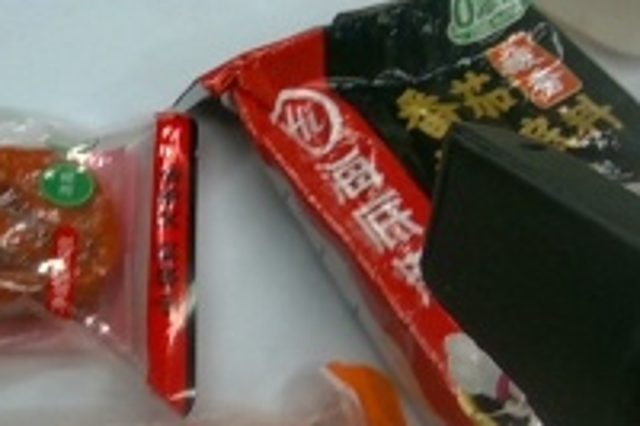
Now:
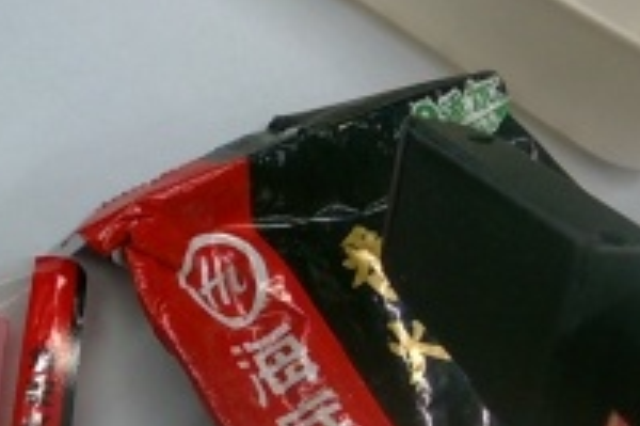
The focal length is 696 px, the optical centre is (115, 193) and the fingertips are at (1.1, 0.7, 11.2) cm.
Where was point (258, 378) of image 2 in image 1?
[337, 187]
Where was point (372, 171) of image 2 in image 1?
[421, 46]
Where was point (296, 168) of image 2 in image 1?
[359, 43]
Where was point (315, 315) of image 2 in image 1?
[379, 143]
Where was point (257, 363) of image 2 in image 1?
[335, 177]
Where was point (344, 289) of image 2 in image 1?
[400, 130]
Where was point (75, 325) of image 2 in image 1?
[192, 157]
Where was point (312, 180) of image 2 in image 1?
[372, 52]
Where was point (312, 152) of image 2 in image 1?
[371, 32]
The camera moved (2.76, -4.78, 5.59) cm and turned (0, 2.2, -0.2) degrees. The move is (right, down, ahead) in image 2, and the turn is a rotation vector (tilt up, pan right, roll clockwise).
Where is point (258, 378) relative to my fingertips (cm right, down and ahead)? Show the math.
Same point in image 1: (337, 187)
Lens distortion: small
Corrected for the turn = (337, 187) rotated by (0, -2.2, 0.2) degrees = (308, 188)
Parallax in y = 188 - 378 = -190 px
Pixels from centre = 188 - 193 = -5 px
Depth = (focal length × move down - pixels from centre × move ahead) / parallax = (696 × (-4.78) - (-5) × 5.59) / (-190) = (-3326.88 - (-27.95)) / (-190) = -3298.93 / (-190) = 17.4 cm
Right of the camera = (x - centre x) × depth / focal length = (258 - 115) × 17.4 / 696 = 3.6 cm
Down from the camera = (y - centre y) × depth / focal length = (378 - 193) × 17.4 / 696 = 4.6 cm
From the fingertips = (right, down, depth) - fingertips = (3.6, 4.6, 17.4) - (1.1, 0.7, 11.2) = (2.5, 3.9, 6.2) cm
Between the fingers? no
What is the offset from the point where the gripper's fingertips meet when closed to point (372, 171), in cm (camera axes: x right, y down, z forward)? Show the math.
Same point in image 1: (421, 46)
Lens distortion: small
Corrected for the turn = (421, 46) rotated by (0, -2.2, 0.2) degrees = (390, 49)
Parallax in y = 49 - 171 = -122 px
Pixels from centre = 49 - 193 = -144 px
Depth = (focal length × move down - pixels from centre × move ahead) / parallax = (696 × (-4.78) - (-144) × 5.59) / (-122) = (-3326.88 - (-804.96)) / (-122) = -2521.92 / (-122) = 20.7 cm
Right of the camera = (x - centre x) × depth / focal length = (372 - 115) × 20.7 / 696 = 7.6 cm
Down from the camera = (y - centre y) × depth / focal length = (171 - 193) × 20.7 / 696 = -0.7 cm
From the fingertips = (right, down, depth) - fingertips = (7.6, -0.7, 20.7) - (1.1, 0.7, 11.2) = (6.5, -1.4, 9.5) cm
Between the fingers? no
